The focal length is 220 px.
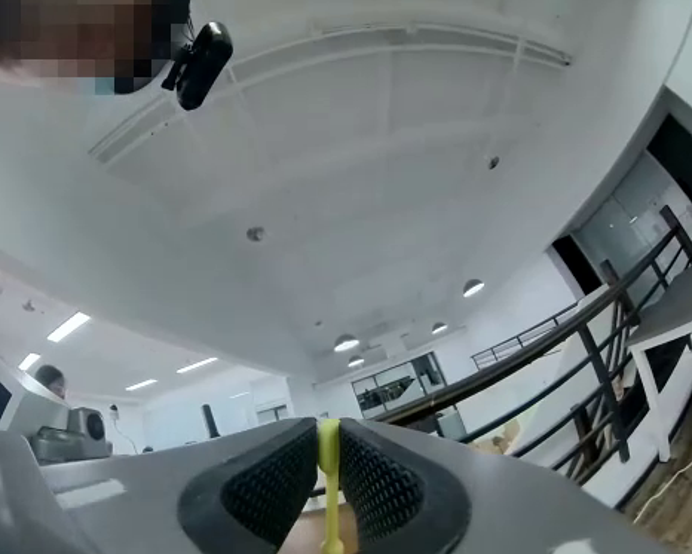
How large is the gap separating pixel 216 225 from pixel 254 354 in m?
2.120

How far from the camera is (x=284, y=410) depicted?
472.8 centimetres

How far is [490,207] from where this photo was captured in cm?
413.5

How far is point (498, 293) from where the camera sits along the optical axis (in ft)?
17.803

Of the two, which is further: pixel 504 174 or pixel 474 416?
pixel 474 416

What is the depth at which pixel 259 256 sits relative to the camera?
10.648 ft

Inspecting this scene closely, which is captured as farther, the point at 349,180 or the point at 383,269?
the point at 383,269

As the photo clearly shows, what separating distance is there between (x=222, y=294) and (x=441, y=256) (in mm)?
4564

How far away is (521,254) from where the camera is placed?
4236mm

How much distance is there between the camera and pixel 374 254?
167.43 inches

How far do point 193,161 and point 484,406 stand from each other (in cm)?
867.7

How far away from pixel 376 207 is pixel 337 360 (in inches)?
214.19

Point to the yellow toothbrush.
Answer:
(325,545)

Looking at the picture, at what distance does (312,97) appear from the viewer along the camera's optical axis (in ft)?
6.055

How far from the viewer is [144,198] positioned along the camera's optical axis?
1.752m

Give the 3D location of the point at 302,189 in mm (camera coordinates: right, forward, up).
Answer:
(-526, 2666, 1087)

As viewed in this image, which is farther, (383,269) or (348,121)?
(383,269)

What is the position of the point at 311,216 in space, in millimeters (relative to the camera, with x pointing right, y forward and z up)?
(-474, 3047, 847)
